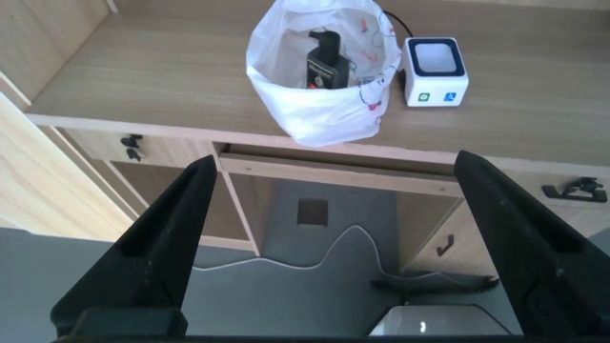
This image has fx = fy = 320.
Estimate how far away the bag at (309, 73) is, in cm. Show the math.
Physical span ≈ 22.4 cm
Endpoints: (247, 73), (395, 73)
Apparent span = 395 - 247 = 148 px
Depth = focal length · physical span / apparent span = 320 · 22.4 / 148 = 48.4 cm
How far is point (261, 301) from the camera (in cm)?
105.0
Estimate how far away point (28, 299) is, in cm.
106.7
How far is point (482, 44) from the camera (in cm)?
66.0
